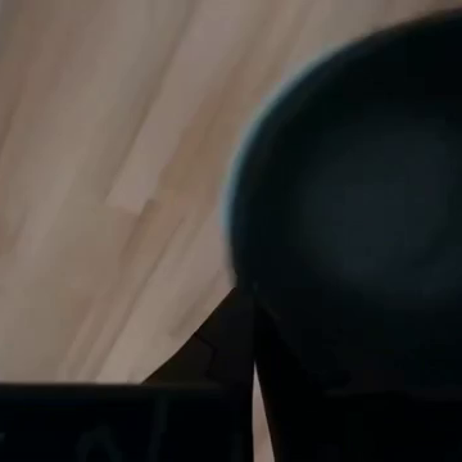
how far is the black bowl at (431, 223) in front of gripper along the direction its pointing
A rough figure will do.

7 cm

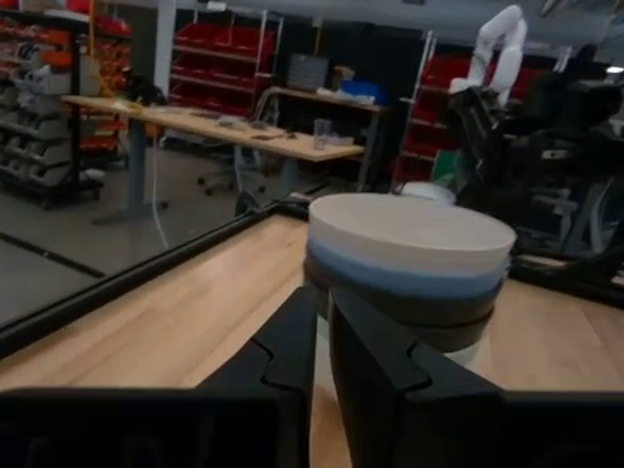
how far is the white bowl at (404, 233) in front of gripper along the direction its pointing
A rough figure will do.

17 cm

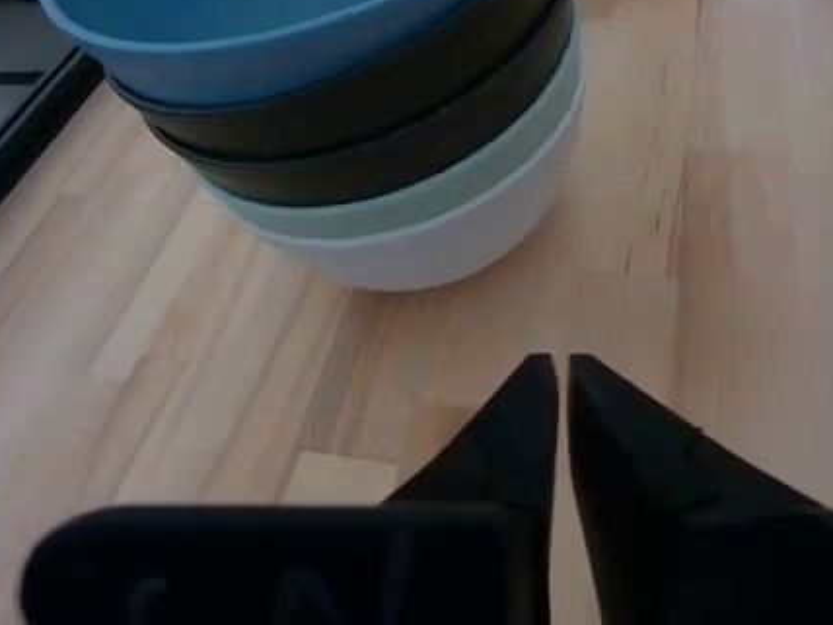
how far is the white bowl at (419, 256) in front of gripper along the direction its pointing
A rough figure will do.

10 cm

